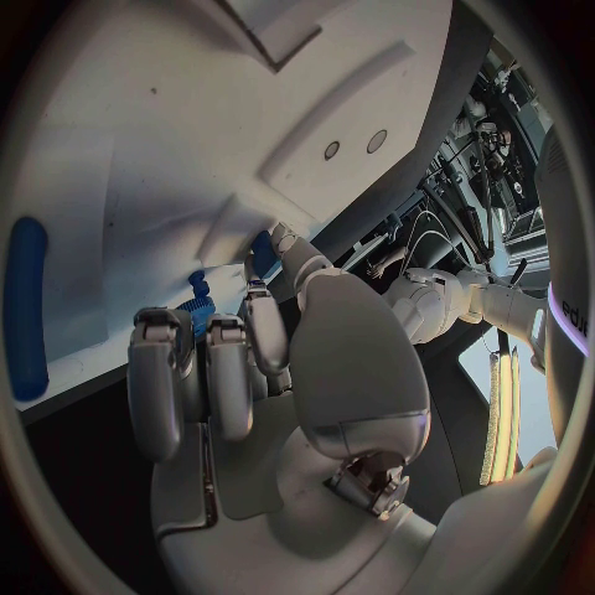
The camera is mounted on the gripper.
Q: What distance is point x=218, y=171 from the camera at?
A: roughly 6.7 centimetres
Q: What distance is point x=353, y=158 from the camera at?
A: roughly 11.0 centimetres
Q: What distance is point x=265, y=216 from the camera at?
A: roughly 11.7 centimetres
